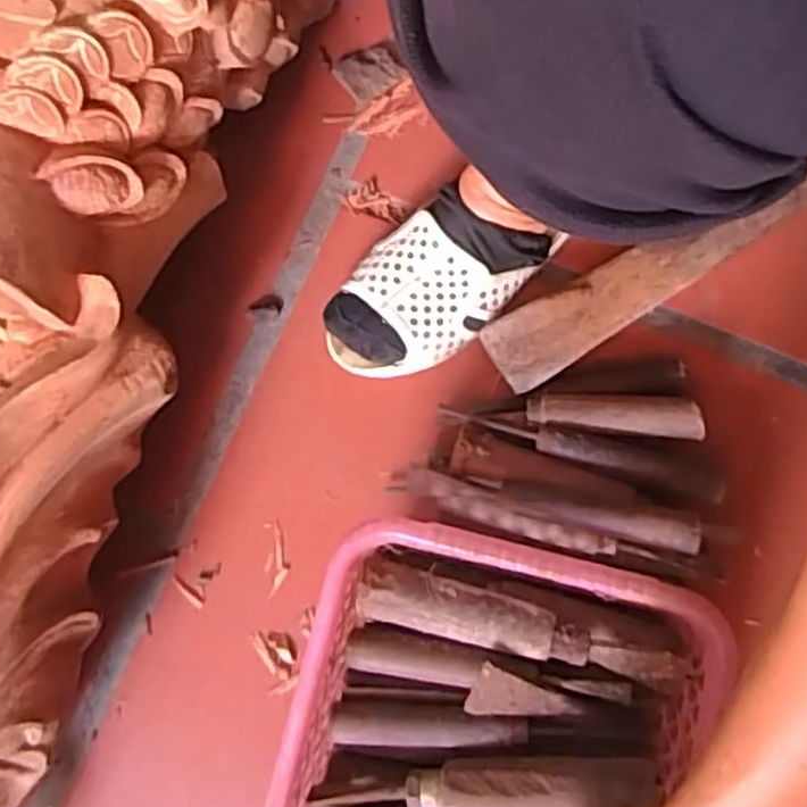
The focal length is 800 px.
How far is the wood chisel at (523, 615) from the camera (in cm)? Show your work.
Edge pixels: (361, 581), (688, 661)
Physical size ≈ 19.6 cm
Apparent size = √((688 − 361)² + (661 − 581)²) = 337 px
Distance = focal length × physical size / apparent size = 800 × 19.6 / 337 = 46.5 cm
